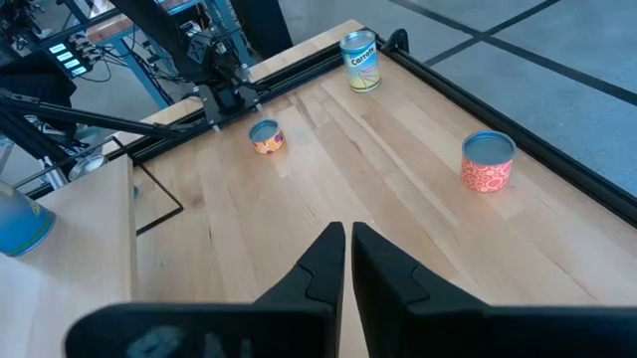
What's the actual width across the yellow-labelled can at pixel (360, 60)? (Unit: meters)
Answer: about 0.064 m
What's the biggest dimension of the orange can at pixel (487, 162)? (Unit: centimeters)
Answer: about 8.3 cm
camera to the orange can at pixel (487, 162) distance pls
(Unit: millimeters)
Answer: about 408 mm
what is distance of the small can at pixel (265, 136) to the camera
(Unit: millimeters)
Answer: about 608 mm
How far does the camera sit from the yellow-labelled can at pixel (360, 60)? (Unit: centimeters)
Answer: about 61.2 cm
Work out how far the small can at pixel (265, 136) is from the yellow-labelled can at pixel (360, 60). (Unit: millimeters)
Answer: about 234 mm
